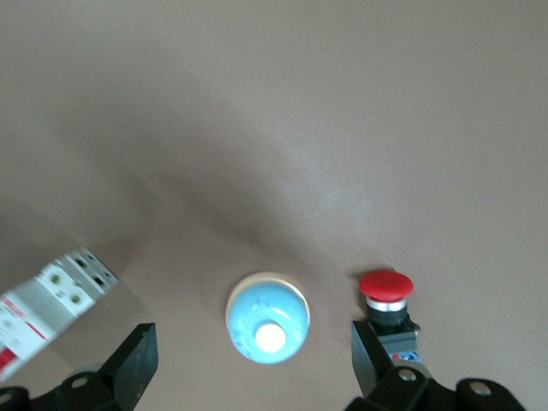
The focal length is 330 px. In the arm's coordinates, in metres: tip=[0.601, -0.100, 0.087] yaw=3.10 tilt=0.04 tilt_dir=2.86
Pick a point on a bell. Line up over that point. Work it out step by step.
Bell: pixel (267, 318)
Spot straight below the gripper: (255, 268)
Offset right in the picture ≈ 0.008 m
Offset up in the picture ≈ -0.024 m
Picture right, in the arm's axes = (cos(yaw), sin(yaw)) = (cos(3.10), sin(3.10)) = (-0.999, 0.042)
Picture up, in the arm's axes = (-sin(yaw), cos(yaw)) = (-0.042, -0.999)
Move = offset right × picture right + offset up × picture up = 0.008 × (-0.999, 0.042) + (-0.024) × (-0.042, -0.999) = (-0.007, 0.024) m
Goal = tip + move = (0.601, -0.100) + (-0.007, 0.024) = (0.594, -0.076) m
Distance to move = √((-0.007)² + 0.024²) = 0.025 m
Lined up to begin with (within 0.02 m)? 0.025 ≥ 0.02, so no
